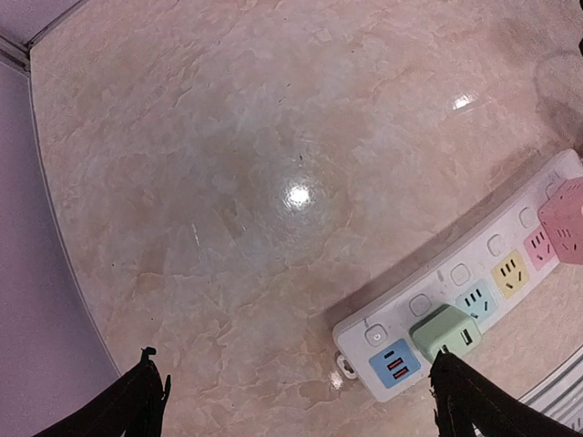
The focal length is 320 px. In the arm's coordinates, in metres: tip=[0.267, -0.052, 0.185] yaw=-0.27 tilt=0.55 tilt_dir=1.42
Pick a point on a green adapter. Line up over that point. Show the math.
Green adapter: at (448, 330)
Spot straight below the gripper: (311, 296)
Error right in the picture ≈ 0.095 m
Error up in the picture ≈ -0.017 m
Picture right, in the arm's axes = (cos(yaw), sin(yaw)) = (cos(-0.27), sin(-0.27)) = (0.964, -0.267)
Picture up, in the arm's axes = (-sin(yaw), cos(yaw)) = (0.267, 0.964)
Move = error right × picture right + error up × picture up = 0.095 × (0.964, -0.267) + (-0.017) × (0.267, 0.964) = (0.087, -0.042) m
Target = tip + move = (0.267, -0.052) + (0.087, -0.042) = (0.354, -0.094) m
Length of the move = √(0.087² + (-0.042)²) = 0.097 m
Lined up before the move (within 0.02 m)? 0.097 ≥ 0.02, so no
